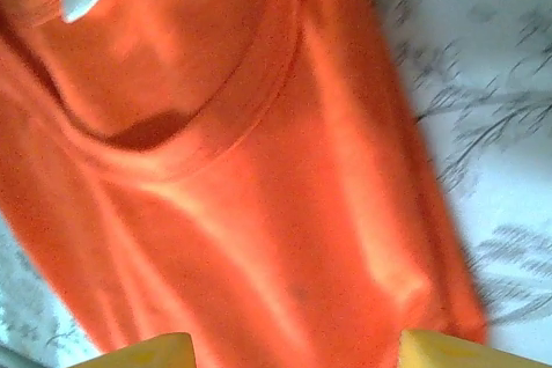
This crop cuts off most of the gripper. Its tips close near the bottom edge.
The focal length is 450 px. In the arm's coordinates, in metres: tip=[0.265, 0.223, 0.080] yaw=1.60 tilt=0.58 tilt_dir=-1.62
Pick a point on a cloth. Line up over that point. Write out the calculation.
Cloth: at (265, 204)
Spot straight below the gripper: (390, 243)
Offset right in the image ≈ -0.042 m
Offset up in the image ≈ 0.005 m
Image right, in the arm's axes = (cos(yaw), sin(yaw)) = (cos(1.60), sin(1.60)) = (-0.029, 1.000)
Image up, in the arm's axes = (-sin(yaw), cos(yaw)) = (-1.000, -0.029)
Move = offset right · image right + offset up · image up = -0.042 · (-0.029, 1.000) + 0.005 · (-1.000, -0.029) = (-0.004, -0.042) m
Goal = tip + move = (0.265, 0.223) + (-0.004, -0.042) = (0.261, 0.181) m
Distance to move = √((-0.004)² + (-0.042)²) = 0.042 m
Lined up to begin with (within 0.02 m)? 0.042 ≥ 0.02, so no
